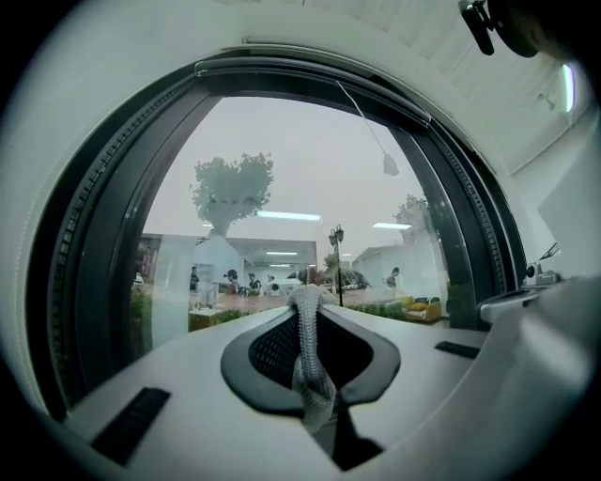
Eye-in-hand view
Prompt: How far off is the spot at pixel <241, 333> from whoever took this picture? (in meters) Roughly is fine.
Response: Maybe 0.07 meters.

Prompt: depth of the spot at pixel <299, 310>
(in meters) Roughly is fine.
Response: Looks like 0.10 meters.

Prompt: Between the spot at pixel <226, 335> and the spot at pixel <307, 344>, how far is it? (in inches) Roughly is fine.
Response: Roughly 2 inches in a straight line.

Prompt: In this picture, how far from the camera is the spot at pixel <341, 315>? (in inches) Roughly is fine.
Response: Roughly 3 inches.

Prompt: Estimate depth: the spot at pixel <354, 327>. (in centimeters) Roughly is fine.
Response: 7 centimeters from the camera.

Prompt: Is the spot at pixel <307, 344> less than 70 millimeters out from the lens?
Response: Nope.

